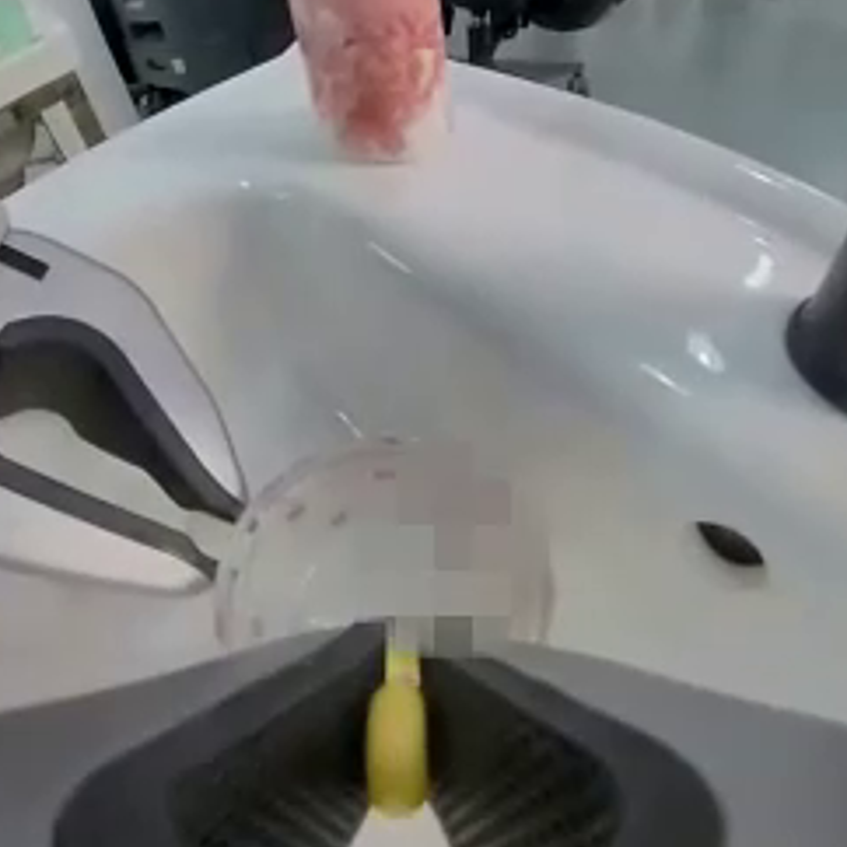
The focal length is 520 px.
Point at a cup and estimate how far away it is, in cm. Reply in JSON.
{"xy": [313, 544], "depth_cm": 15.7}
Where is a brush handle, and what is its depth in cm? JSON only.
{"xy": [393, 736], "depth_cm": 9.0}
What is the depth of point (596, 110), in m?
0.200
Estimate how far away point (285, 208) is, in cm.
21.1
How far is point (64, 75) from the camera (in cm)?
53.4
